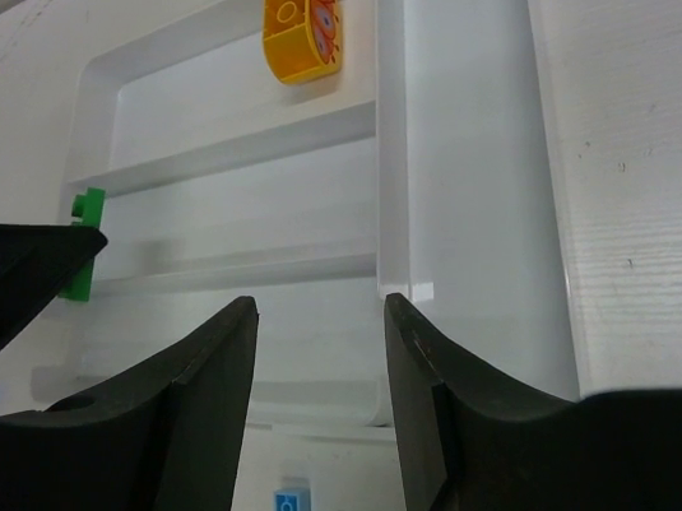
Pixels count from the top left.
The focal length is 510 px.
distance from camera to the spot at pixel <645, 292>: 212 mm
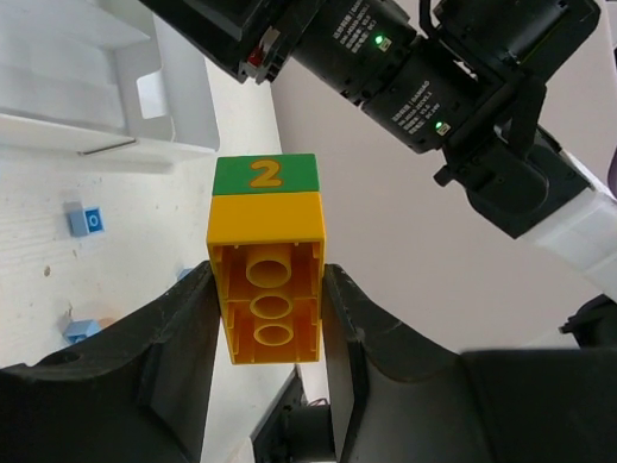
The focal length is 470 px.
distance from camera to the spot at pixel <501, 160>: 269 mm
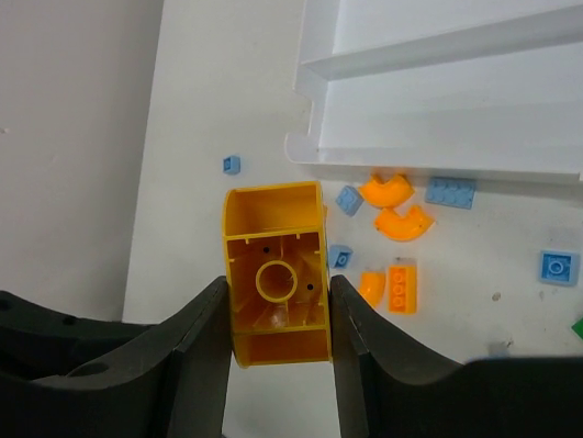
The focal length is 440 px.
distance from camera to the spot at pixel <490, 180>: 255 mm
